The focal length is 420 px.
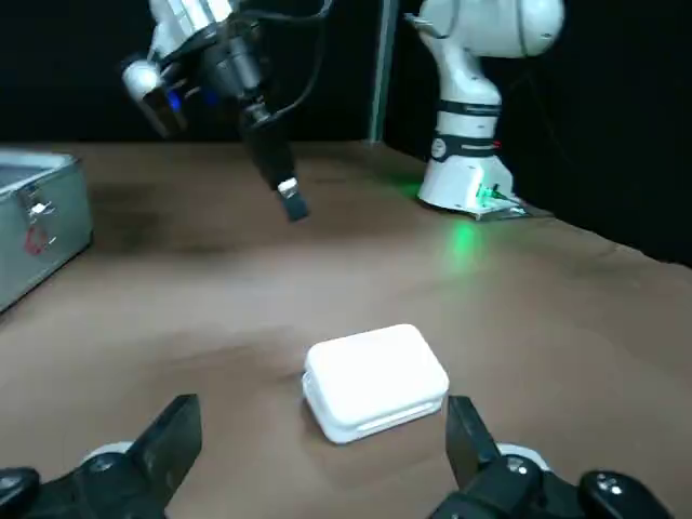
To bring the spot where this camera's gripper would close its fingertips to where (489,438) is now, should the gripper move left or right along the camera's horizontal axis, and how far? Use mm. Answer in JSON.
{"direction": "right", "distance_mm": 46}

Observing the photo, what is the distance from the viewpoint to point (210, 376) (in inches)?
14.79

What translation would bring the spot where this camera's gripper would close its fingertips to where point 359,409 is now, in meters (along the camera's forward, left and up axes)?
(0.154, -0.017, -0.056)

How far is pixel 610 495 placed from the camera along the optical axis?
8.5cm

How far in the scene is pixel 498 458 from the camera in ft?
0.327

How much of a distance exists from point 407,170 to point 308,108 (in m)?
0.426

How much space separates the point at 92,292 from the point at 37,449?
0.735 feet

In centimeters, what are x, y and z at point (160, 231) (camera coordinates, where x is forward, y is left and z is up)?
(64.6, 28.9, 5.2)

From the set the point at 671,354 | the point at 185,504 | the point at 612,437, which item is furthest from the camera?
the point at 671,354

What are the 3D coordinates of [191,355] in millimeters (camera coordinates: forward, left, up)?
(400, 149, -86)

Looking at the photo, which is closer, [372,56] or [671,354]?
[671,354]

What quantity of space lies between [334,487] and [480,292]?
13.79 inches

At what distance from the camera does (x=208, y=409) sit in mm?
342

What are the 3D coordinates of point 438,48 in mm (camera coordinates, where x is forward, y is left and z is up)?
(759, -165, 396)

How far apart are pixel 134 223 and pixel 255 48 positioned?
1.362 feet

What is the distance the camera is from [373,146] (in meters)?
1.401

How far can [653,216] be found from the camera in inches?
27.85

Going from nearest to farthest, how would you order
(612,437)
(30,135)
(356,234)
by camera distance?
(612,437)
(356,234)
(30,135)

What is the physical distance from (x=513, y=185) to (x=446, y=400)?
2.191 feet

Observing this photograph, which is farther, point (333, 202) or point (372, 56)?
point (372, 56)

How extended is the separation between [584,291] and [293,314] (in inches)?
16.13

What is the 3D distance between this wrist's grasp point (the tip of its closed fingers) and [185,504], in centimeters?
18.2

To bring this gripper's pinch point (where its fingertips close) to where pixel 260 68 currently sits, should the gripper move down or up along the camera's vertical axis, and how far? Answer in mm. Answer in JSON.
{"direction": "up", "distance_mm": 223}

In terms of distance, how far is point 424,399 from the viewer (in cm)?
33.4

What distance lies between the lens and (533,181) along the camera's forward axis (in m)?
0.878

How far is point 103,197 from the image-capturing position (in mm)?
761

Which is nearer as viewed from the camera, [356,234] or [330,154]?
[356,234]
